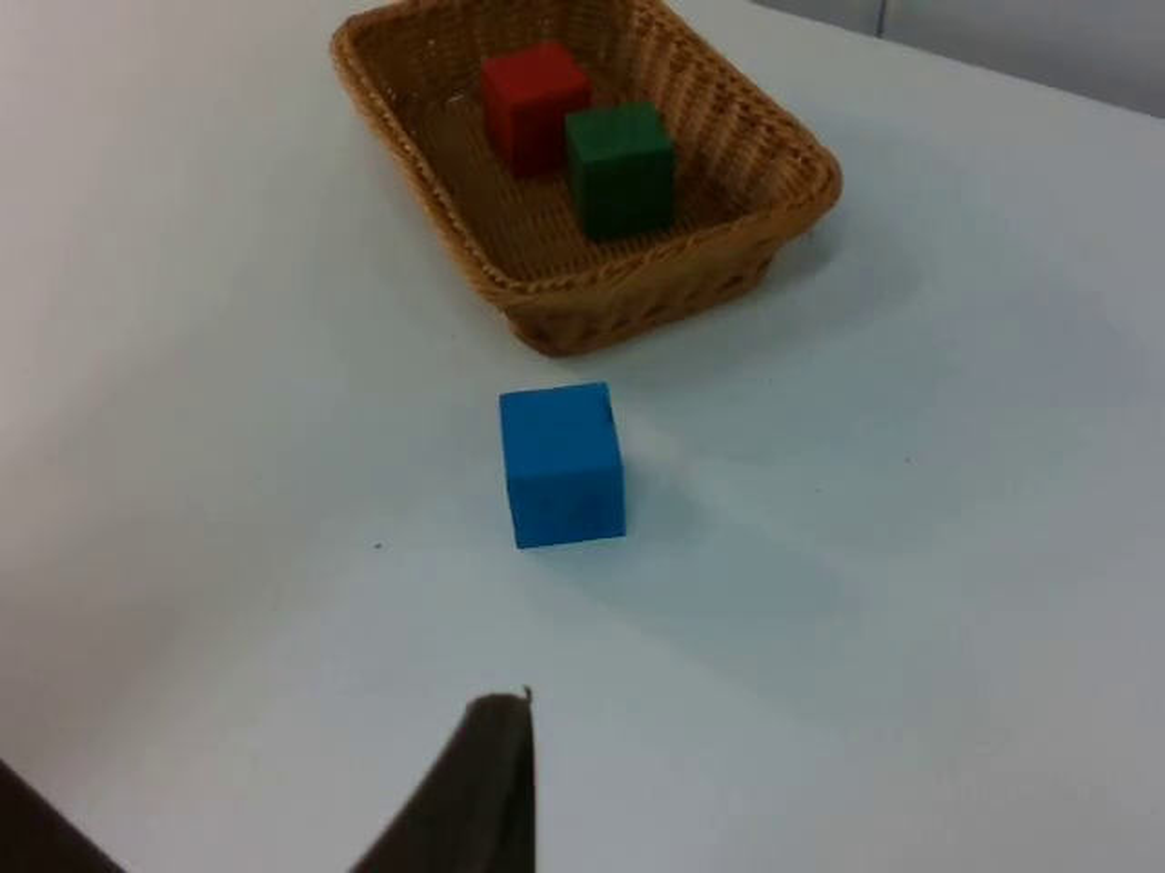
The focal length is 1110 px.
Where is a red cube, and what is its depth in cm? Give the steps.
Position in the image: (536, 86)
Opposite edges: (527, 50), (551, 170)
Size in pixels = sqrt((551 - 527)**2 + (170 - 50)**2) = 122 px
Actual size ~ 6.7 cm
Depth = focal length * actual size / size in pixels = 1110 * 6.7 / 122 = 61.0 cm
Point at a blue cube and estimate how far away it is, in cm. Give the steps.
Position in the image: (559, 444)
Opposite edges: (553, 389), (572, 541)
Size in pixels = sqrt((572 - 553)**2 + (541 - 389)**2) = 153 px
Actual size ~ 6.6 cm
Depth = focal length * actual size / size in pixels = 1110 * 6.6 / 153 = 47.9 cm
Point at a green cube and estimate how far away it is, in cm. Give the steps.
Position in the image: (621, 150)
Opposite edges: (614, 107), (630, 234)
Size in pixels = sqrt((630 - 614)**2 + (234 - 107)**2) = 128 px
Actual size ~ 6.6 cm
Depth = focal length * actual size / size in pixels = 1110 * 6.6 / 128 = 57.2 cm
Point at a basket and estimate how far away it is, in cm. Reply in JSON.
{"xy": [758, 180], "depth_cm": 59.4}
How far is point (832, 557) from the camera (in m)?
0.474
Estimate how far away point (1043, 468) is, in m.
0.501
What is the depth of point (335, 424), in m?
0.540
